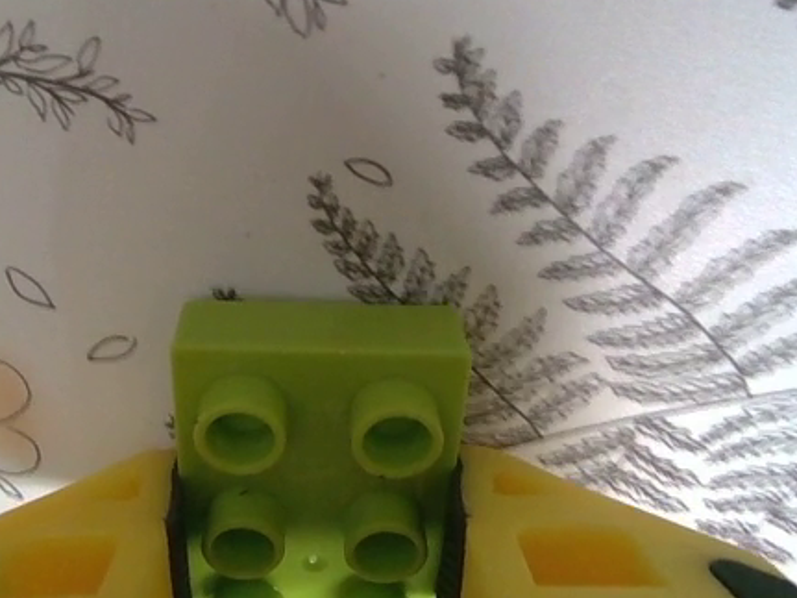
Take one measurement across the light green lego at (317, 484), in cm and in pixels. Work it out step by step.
Physical size ≈ 3.0 cm
Endpoints: (183, 484), (448, 484)
Size in the image = 448 − 183 = 265 px
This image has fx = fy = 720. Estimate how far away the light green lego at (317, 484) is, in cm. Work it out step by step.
Distance = focal length × physical size / size in the image = 720 × 3.0 / 265 = 8.2 cm
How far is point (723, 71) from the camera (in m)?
0.070
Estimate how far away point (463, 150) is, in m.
0.075
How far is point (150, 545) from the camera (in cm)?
6.8
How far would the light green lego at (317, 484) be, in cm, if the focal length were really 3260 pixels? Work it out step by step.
Distance = focal length × physical size / size in the image = 3260 × 3.0 / 265 = 36.9 cm
